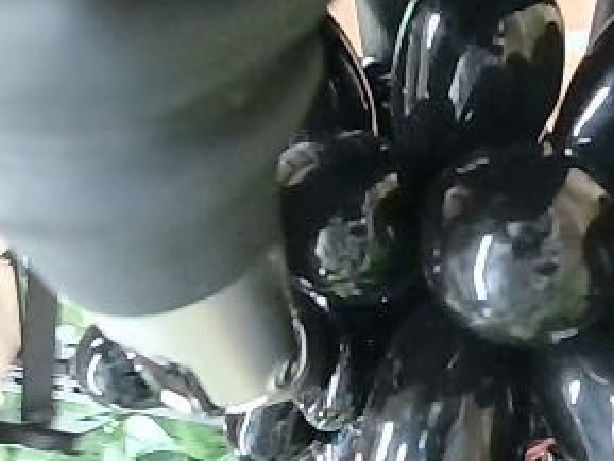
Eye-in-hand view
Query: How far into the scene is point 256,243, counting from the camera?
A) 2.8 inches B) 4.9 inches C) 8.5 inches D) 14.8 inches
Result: A
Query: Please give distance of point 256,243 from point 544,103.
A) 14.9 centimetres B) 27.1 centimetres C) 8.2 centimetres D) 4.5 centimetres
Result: D
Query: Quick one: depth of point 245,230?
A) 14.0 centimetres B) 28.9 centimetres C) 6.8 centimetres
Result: C
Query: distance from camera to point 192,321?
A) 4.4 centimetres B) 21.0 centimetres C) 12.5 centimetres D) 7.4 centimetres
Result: D
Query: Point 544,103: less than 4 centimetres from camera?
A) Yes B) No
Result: B
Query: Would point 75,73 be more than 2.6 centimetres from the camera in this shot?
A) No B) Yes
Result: B
